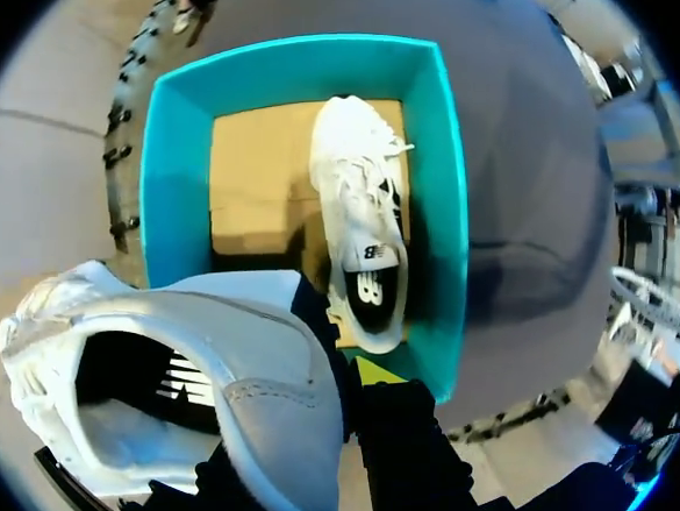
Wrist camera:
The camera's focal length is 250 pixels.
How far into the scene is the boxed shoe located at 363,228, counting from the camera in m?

Close to 0.224 meters.

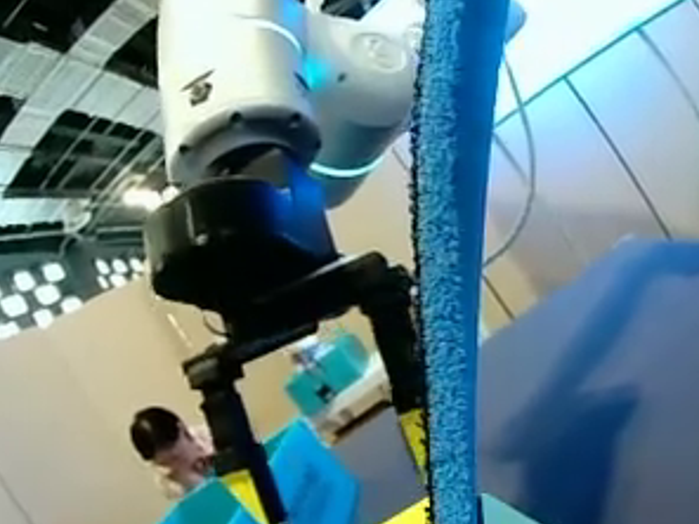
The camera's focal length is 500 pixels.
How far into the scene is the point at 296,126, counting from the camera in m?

Close to 0.275 meters.

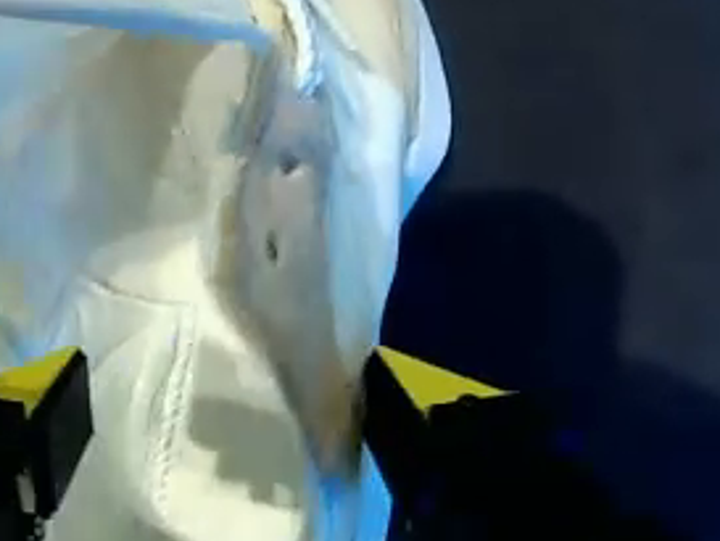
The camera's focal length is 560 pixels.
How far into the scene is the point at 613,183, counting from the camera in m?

Close to 0.173 meters.

